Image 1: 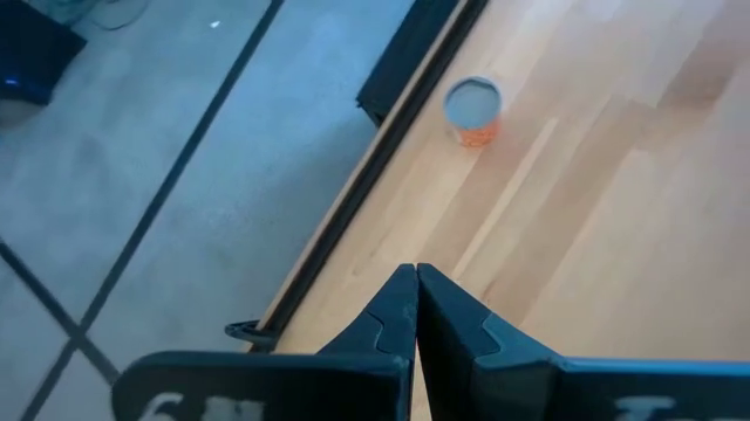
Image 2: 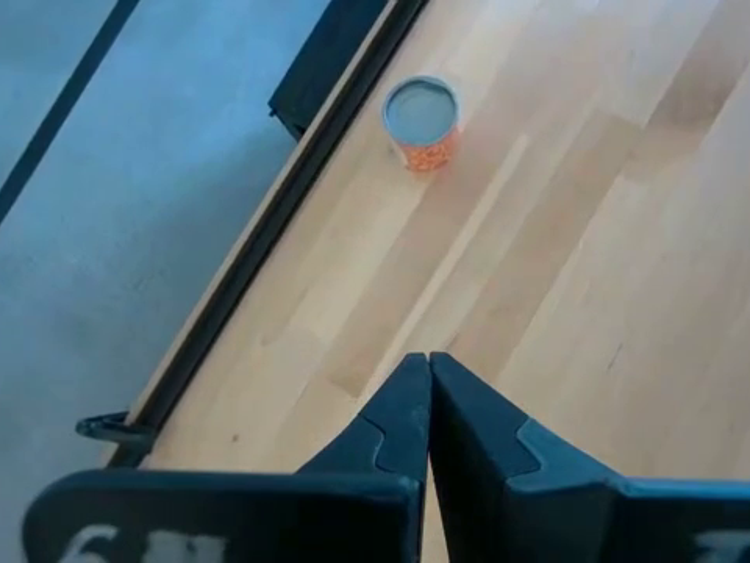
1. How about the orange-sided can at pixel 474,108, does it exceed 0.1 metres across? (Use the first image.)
no
